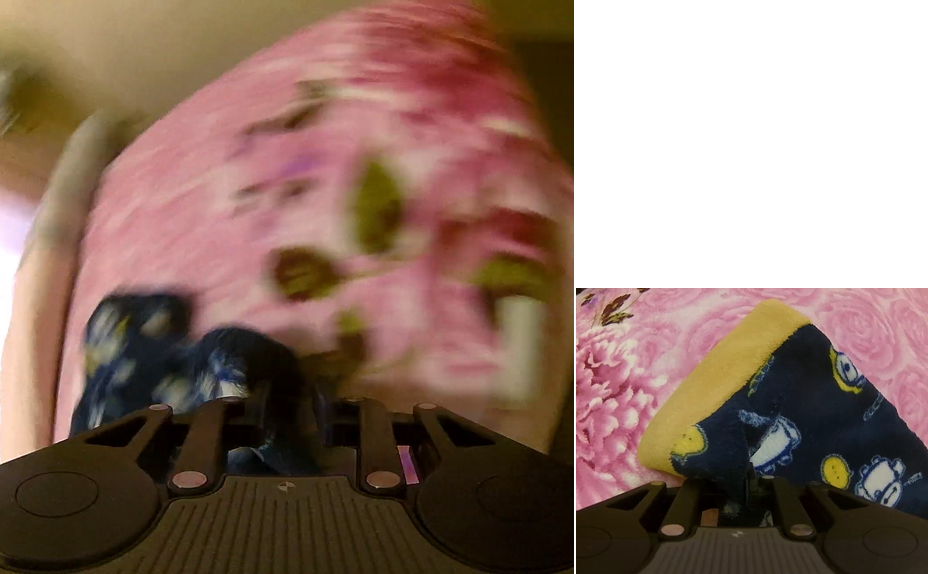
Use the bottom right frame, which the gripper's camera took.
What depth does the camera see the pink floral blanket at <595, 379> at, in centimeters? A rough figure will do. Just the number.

20

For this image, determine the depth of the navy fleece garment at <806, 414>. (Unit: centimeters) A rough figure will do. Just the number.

18

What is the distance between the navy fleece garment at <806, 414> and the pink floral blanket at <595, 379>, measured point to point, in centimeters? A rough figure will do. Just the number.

23

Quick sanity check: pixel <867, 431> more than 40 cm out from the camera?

nope

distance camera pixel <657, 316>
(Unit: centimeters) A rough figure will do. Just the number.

22

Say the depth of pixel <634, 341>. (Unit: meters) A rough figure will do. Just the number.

0.21

